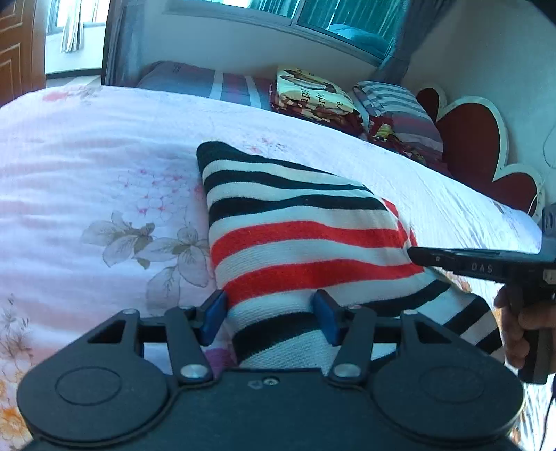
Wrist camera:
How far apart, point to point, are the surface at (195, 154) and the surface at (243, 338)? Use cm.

21.9

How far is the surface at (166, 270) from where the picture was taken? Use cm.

17.2

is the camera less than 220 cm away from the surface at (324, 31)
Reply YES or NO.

YES

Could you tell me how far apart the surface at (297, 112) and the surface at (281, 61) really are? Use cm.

64.6

